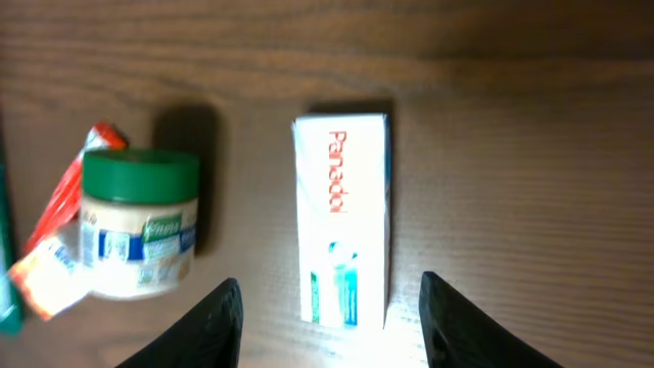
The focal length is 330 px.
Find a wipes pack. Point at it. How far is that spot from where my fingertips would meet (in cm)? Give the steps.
Where the fingertips would meet: pixel (323, 304), depth: about 9.5 cm
Wipes pack: pixel (341, 141), depth: about 18.1 cm
Ahead = object depth - fingertip depth = 18.1 - 9.5 = 8.6 cm
Right of the fingertips: about 1.0 cm
Down from the fingertips: about -5.7 cm
Total distance = sqrt(ahead^2 + right^2 + down^2) = sqrt(8.6^2 + 1.0^2 + (-5.7)^2) = 10.4 cm
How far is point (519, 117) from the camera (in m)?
0.175
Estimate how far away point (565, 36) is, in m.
0.165
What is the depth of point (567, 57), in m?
0.166
